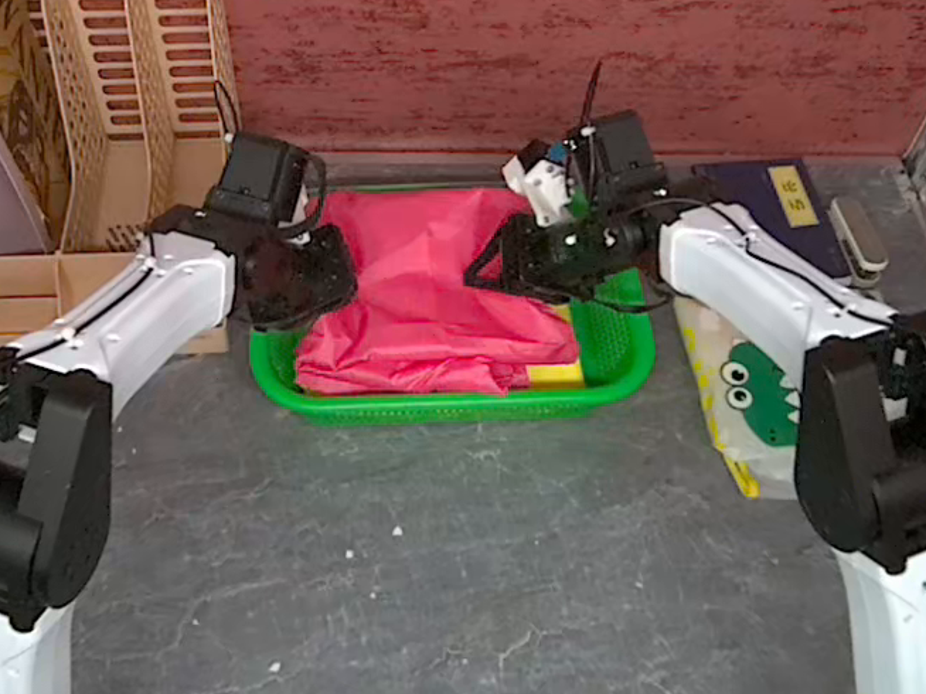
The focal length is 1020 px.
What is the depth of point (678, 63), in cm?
116.4
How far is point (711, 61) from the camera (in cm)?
116.1
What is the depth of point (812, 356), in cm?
59.2
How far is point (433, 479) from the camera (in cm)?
97.0
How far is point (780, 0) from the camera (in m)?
1.097
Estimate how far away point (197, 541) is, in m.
0.928
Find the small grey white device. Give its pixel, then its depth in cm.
(854, 217), 113.3 cm
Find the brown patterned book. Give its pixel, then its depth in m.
(16, 74), 1.027 m
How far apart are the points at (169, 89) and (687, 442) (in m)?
0.682
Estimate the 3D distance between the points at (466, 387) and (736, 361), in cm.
28.3
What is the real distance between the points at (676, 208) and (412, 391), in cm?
29.7
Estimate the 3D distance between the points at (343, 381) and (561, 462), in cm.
22.6
